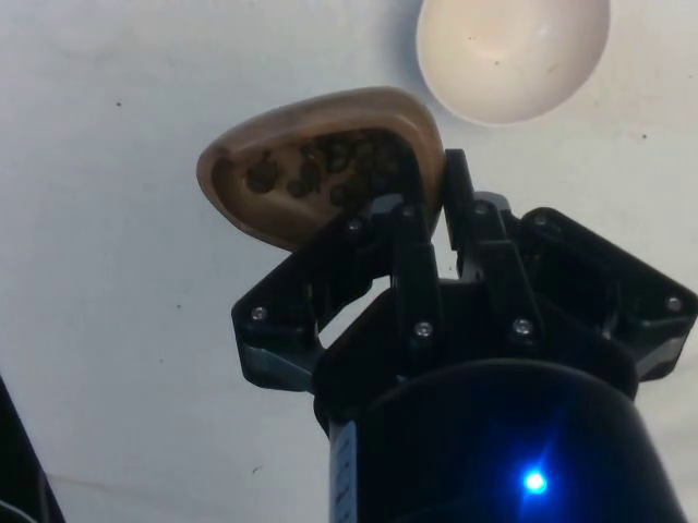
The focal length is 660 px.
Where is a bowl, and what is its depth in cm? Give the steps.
Pixel: (513, 56)
Endpoints: (419, 62), (598, 62)
Span in the image = 598 − 419 = 179 px
Actual span ≈ 11.4 cm
Distance = focal length × actual span / span in the image = 660 × 11.4 / 179 = 42.0 cm
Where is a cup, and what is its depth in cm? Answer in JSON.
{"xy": [316, 165], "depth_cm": 21.1}
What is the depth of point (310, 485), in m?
0.725
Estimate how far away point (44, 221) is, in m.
0.551
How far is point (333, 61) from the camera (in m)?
0.475
